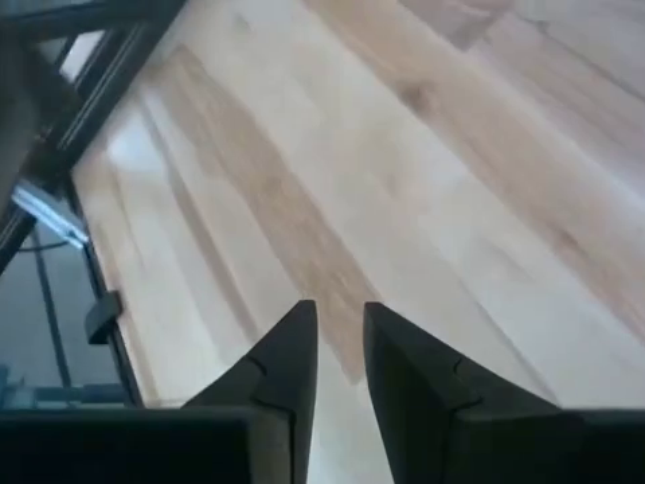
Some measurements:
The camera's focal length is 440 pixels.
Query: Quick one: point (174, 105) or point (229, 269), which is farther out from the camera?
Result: Point (174, 105) lies farther out.
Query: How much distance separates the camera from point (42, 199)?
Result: I'd estimate 17.8 in.
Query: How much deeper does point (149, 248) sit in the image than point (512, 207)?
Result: by 6.6 in
